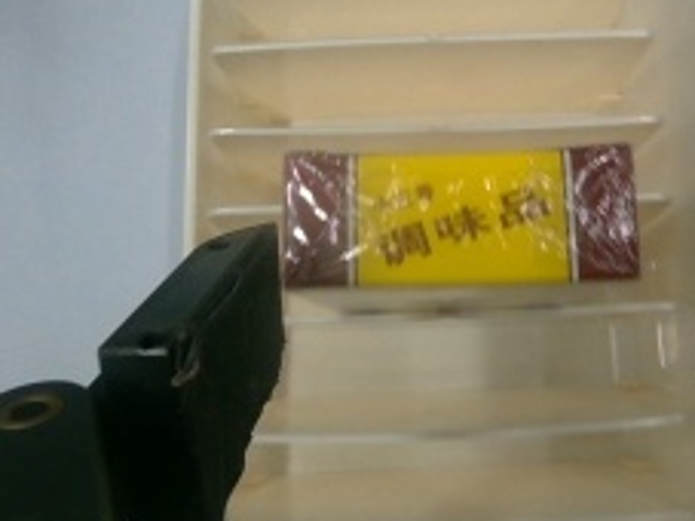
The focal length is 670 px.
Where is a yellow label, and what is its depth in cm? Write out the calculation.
Position in the image: (463, 216)
Edges: (359, 222), (567, 215)
Size in pixels = √((567 − 359)² + (222 − 215)²) = 208 px
True size ≈ 3.4 cm
Depth = focal length × true size ÷ size in pixels = 670 × 3.4 ÷ 208 = 11.0 cm
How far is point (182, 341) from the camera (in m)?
0.07
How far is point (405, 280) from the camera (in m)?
0.11
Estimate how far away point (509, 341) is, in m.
0.23
